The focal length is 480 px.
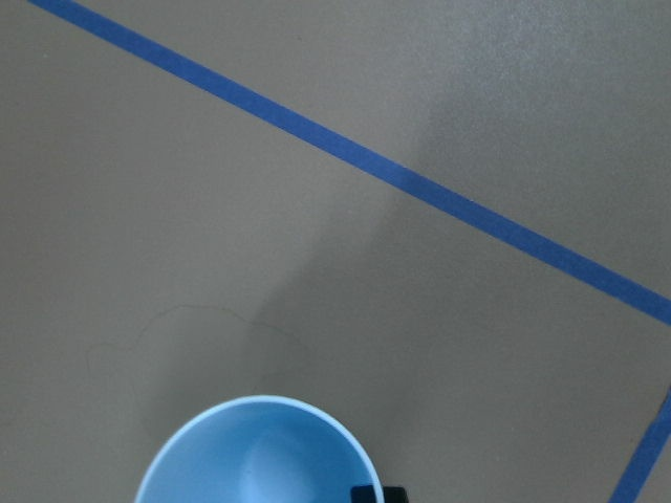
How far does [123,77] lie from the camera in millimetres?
234

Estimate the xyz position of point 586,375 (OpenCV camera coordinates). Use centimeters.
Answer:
(11.2, 5.6, 21.5)

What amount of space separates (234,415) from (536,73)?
199 millimetres

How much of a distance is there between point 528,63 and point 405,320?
0.130m

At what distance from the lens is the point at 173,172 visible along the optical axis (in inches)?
9.11

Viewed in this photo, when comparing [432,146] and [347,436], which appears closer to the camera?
[347,436]

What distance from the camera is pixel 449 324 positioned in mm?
220

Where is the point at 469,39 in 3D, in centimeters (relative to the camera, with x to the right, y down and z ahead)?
(6.1, -9.7, 22.1)

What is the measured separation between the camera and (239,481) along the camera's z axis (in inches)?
8.38

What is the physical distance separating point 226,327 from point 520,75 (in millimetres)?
178

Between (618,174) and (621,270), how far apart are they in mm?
43

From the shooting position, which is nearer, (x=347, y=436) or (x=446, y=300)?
(x=347, y=436)

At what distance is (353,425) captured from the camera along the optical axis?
22.3 centimetres

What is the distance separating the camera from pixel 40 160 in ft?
0.776

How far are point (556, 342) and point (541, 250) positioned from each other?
0.136 ft

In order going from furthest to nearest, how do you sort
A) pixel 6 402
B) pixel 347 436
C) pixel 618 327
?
pixel 6 402 → pixel 618 327 → pixel 347 436

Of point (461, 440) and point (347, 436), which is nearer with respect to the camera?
point (347, 436)

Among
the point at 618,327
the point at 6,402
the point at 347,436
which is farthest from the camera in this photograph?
the point at 6,402

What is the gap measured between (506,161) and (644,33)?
0.084 m

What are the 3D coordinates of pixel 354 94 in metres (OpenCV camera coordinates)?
(0.009, -0.072, 0.225)

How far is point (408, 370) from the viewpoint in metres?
0.221

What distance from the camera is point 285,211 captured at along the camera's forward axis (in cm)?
22.7

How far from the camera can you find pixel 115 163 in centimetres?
23.4
